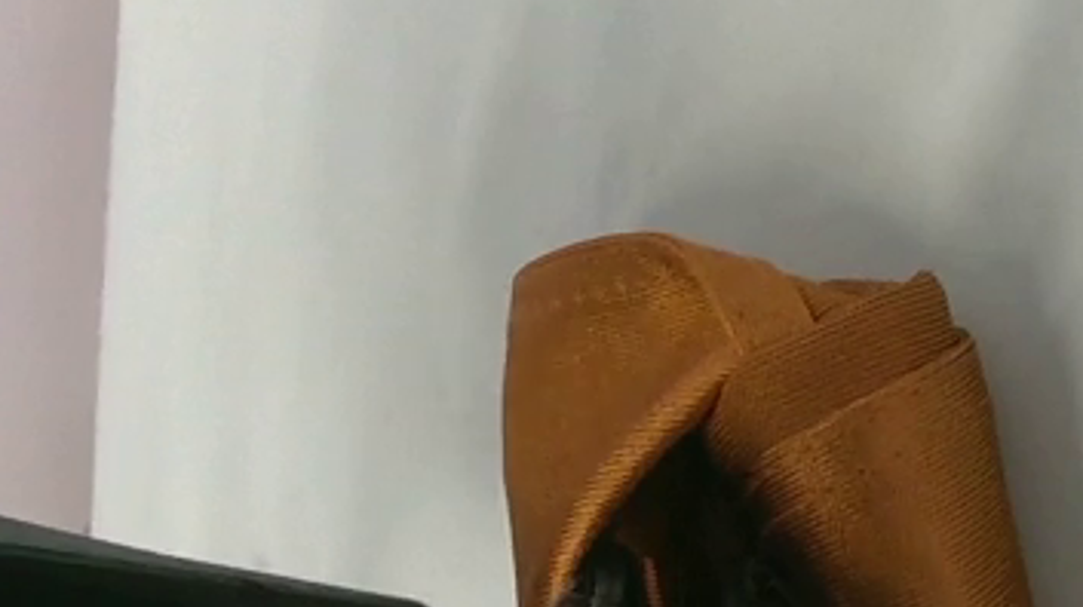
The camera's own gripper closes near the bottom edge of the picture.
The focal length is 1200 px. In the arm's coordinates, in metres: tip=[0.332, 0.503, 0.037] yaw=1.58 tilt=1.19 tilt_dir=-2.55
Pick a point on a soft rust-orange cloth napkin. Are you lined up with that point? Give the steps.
Soft rust-orange cloth napkin: pixel (682, 375)
Going straight down, the gripper lands at: (800, 547)
Offset right in the picture ≈ 0.020 m, after correcting for the viewing angle (in raw pixels, the point is left of the landing spot)
Offset up in the picture ≈ 0.022 m
Picture right, in the arm's axes = (cos(yaw), sin(yaw)) = (cos(1.58), sin(1.58)) = (-0.009, 1.000)
Picture up, in the arm's axes = (-sin(yaw), cos(yaw)) = (-1.000, -0.009)
Move = offset right × picture right + offset up × picture up = 0.020 × (-0.009, 1.000) + 0.022 × (-1.000, -0.009) = (-0.022, 0.020) m
Goal = tip + move = (0.332, 0.503) + (-0.022, 0.020) = (0.310, 0.523) m
Length of the move = √((-0.022)² + 0.020²) = 0.030 m
Lined up (within 0.02 m)? 0.030 ≥ 0.02, so no
